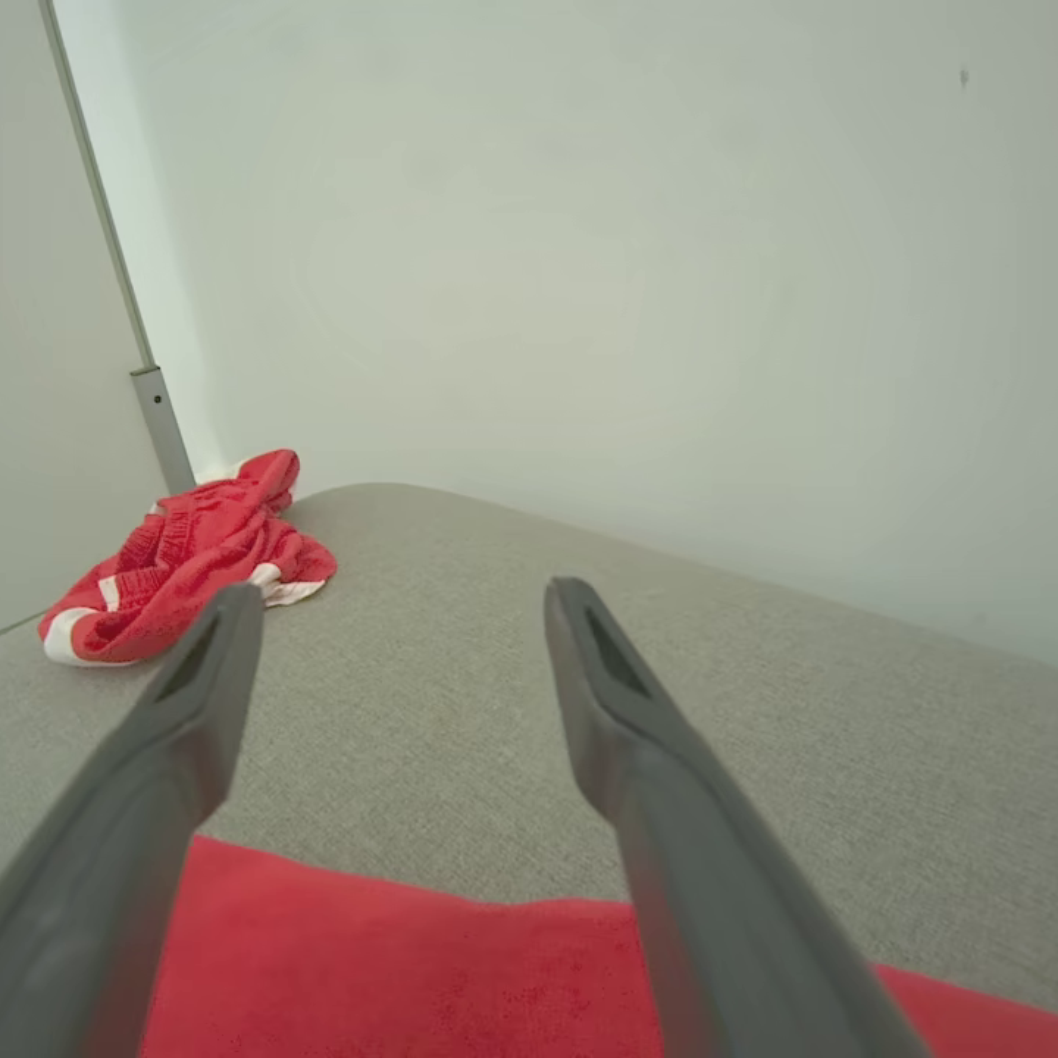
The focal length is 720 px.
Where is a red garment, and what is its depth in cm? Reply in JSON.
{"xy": [210, 541], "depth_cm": 47.2}
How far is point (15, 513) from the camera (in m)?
0.984
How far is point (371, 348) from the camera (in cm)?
82.0
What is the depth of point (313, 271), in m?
0.842
